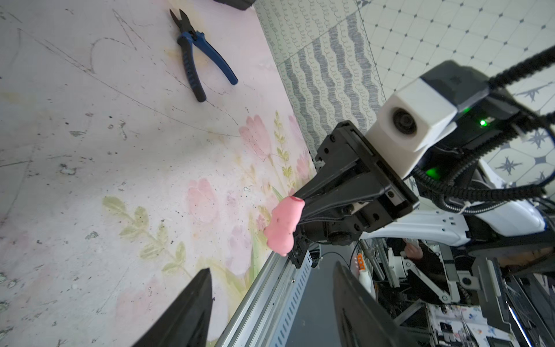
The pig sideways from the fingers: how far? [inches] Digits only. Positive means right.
0.3

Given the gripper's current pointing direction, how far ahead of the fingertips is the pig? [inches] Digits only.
2.1

